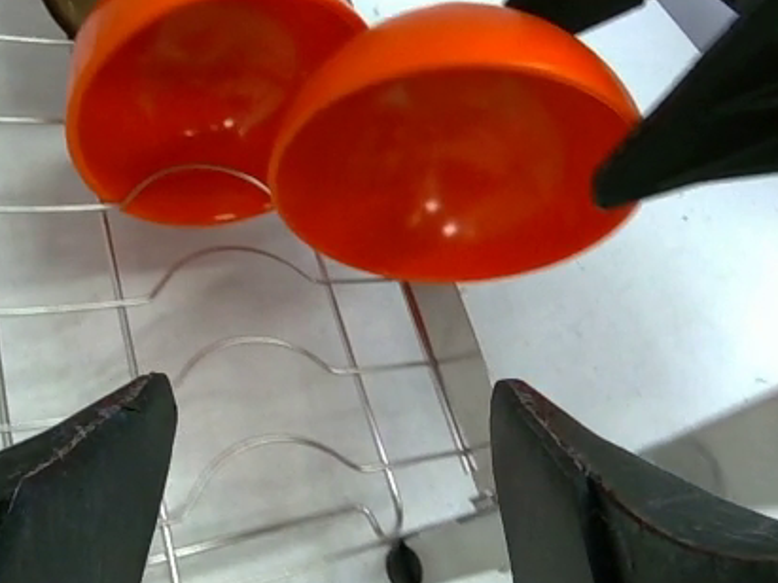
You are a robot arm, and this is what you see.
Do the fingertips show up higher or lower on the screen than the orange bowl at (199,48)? Lower.
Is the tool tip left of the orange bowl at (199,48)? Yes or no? No.
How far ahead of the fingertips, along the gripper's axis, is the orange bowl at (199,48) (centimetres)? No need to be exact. 16 cm.
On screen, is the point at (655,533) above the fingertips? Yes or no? No.
